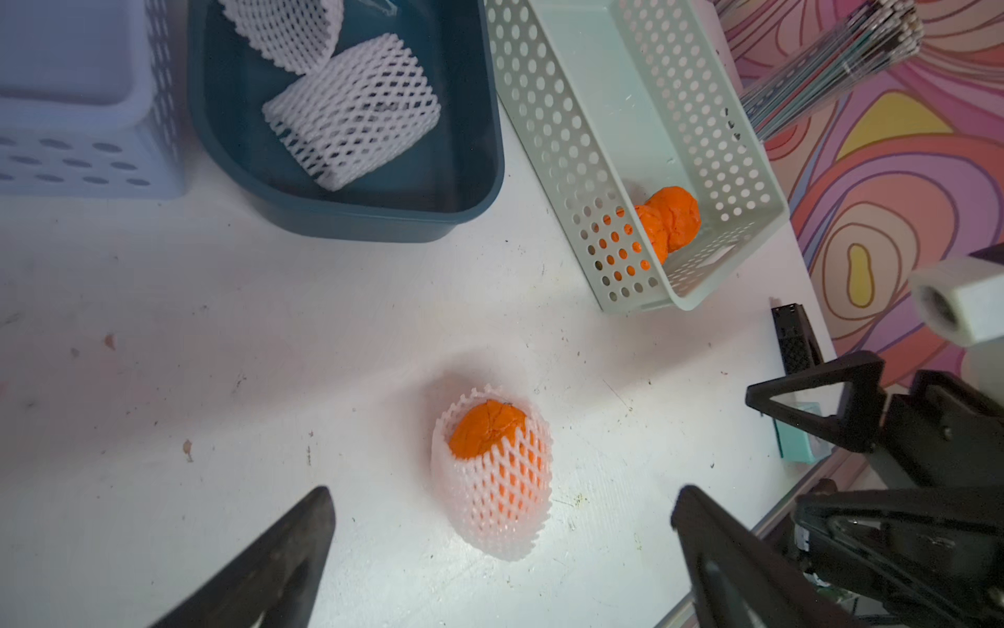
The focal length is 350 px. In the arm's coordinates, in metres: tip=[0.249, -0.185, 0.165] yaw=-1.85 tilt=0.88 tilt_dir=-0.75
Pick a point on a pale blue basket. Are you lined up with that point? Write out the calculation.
Pale blue basket: pixel (89, 108)
Spot straight below the gripper: (386, 457)
Gap right in the picture ≈ -0.133 m
Gap up in the picture ≈ 0.122 m
Picture right, in the arm's axes = (cos(yaw), sin(yaw)) = (cos(-1.85), sin(-1.85)) = (-0.276, -0.961)
Picture up, in the arm's axes = (-sin(yaw), cos(yaw)) = (0.961, -0.276)
Move = gap right * picture right + gap up * picture up = -0.133 * (-0.276, -0.961) + 0.122 * (0.961, -0.276) = (0.154, 0.094) m
Target = tip + move = (0.249, -0.185) + (0.154, 0.094) = (0.403, -0.091) m
Distance to move = sqrt(0.154^2 + 0.094^2) = 0.180 m
Lined up (within 0.02 m)? 0.180 >= 0.02, so no
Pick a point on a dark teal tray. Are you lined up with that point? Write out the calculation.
Dark teal tray: pixel (437, 186)
Spot straight below the gripper: (386, 457)
Gap right in the picture ≈ 0.020 m
Gap up in the picture ≈ 0.188 m
Picture right, in the arm's axes = (cos(yaw), sin(yaw)) = (cos(-1.85), sin(-1.85)) = (-0.276, -0.961)
Picture up, in the arm's axes = (-sin(yaw), cos(yaw)) = (0.961, -0.276)
Move = gap right * picture right + gap up * picture up = 0.020 * (-0.276, -0.961) + 0.188 * (0.961, -0.276) = (0.175, -0.071) m
Target = tip + move = (0.249, -0.185) + (0.175, -0.071) = (0.424, -0.256) m
Distance to move = sqrt(0.175^2 + (-0.071)^2) = 0.189 m
Lined up (within 0.02 m)? 0.189 >= 0.02, so no
